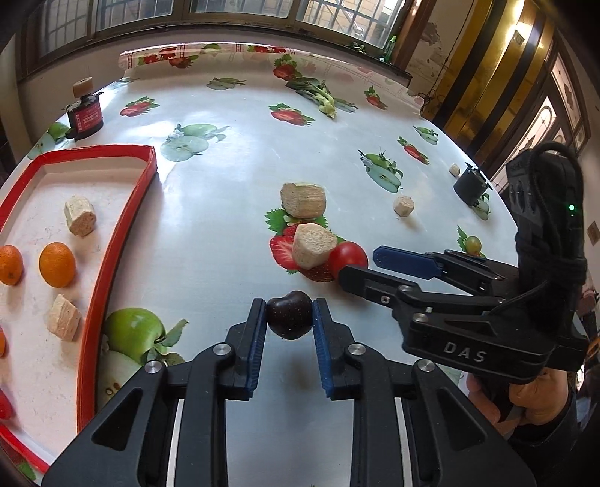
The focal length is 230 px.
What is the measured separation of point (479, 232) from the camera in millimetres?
308

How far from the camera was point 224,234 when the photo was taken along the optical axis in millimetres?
185

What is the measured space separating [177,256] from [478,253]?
0.368 metres

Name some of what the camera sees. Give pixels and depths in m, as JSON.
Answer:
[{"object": "tomato", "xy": [348, 257], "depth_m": 0.168}, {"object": "red-rimmed tray", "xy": [120, 232], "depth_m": 0.137}, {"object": "black holder", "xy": [470, 185], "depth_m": 0.326}, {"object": "dark purple plum", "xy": [289, 314], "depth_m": 0.120}]

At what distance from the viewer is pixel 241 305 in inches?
6.15

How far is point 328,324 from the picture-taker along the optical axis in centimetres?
9.9

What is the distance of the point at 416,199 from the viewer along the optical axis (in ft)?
0.962

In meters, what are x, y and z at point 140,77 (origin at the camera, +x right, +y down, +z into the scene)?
(-0.357, -0.407, 0.360)

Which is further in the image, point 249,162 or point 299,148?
point 299,148

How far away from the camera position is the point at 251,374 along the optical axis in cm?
7.3

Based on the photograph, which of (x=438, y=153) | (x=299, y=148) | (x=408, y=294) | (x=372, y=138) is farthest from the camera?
(x=438, y=153)

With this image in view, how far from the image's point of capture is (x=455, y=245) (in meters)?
0.262

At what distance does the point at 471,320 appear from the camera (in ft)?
0.239

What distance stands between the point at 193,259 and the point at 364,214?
0.178 meters

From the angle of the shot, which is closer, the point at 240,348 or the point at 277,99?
the point at 240,348

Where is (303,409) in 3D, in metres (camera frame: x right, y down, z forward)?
(0.010, 0.107, 0.123)

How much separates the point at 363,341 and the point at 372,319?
2.1cm

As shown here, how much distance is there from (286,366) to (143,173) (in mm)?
190
